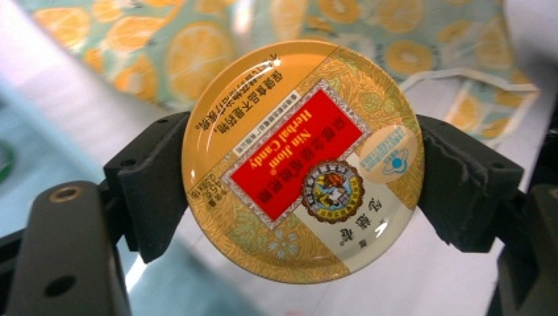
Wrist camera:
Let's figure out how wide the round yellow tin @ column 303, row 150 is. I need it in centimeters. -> around 6.2 centimeters
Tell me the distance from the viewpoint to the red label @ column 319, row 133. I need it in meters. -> around 0.073 meters
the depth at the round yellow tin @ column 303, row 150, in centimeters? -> around 7.2 centimeters
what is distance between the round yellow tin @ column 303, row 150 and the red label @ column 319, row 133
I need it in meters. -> around 0.006 meters
